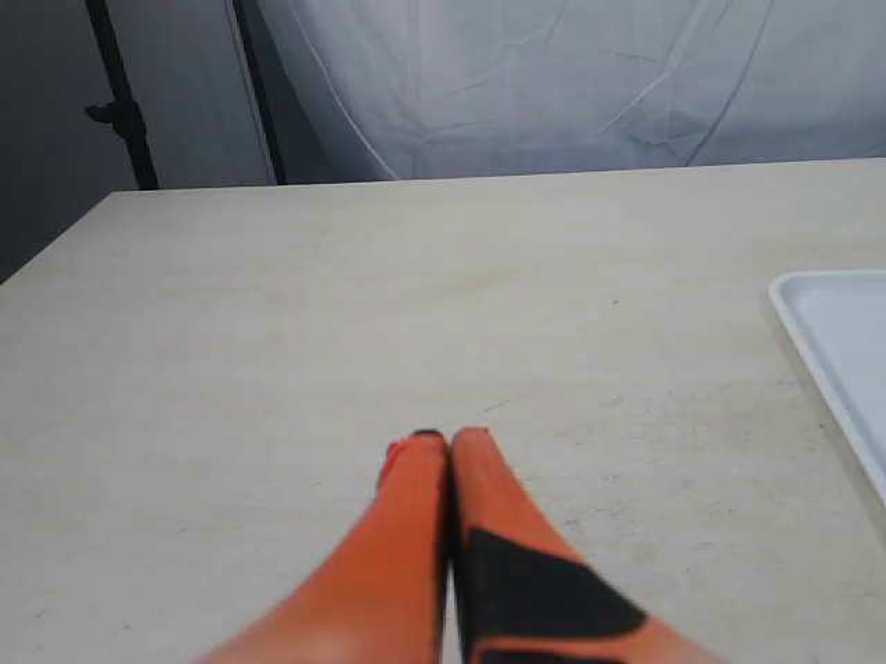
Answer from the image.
How far forward must the end effector still travel before its fingertips draw level with the tray @ <831, 325>? Answer: Approx. 31.6 cm
